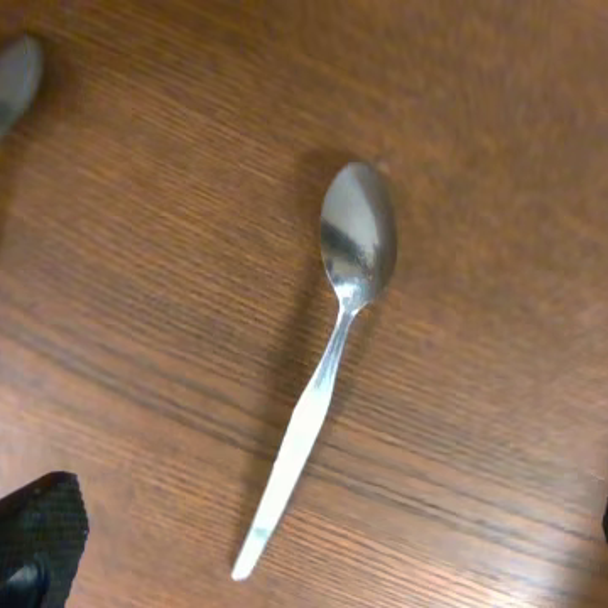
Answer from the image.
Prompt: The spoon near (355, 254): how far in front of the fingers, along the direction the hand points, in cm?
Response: About 8.6 centimetres

